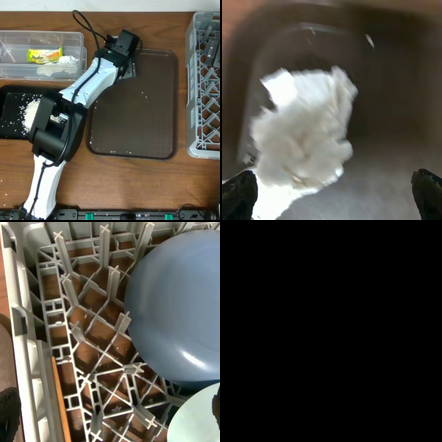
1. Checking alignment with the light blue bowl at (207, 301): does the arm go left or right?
Right.
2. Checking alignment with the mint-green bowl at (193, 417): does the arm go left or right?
Right.
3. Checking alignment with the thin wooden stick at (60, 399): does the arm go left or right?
Left.
